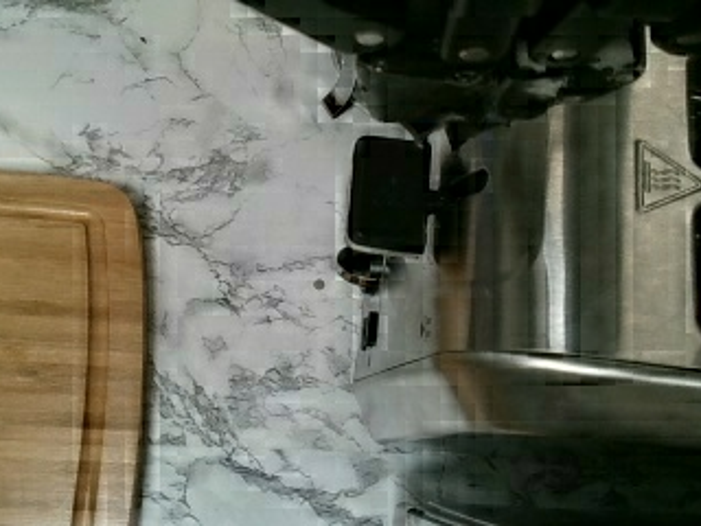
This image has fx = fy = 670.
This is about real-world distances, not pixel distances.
### dist point (115, 318) to point (167, 310)?
3.1 cm.

### dist point (64, 231) to point (150, 106)?
9.0 cm.

### dist point (454, 481) to point (691, 266)?
20.1 cm.

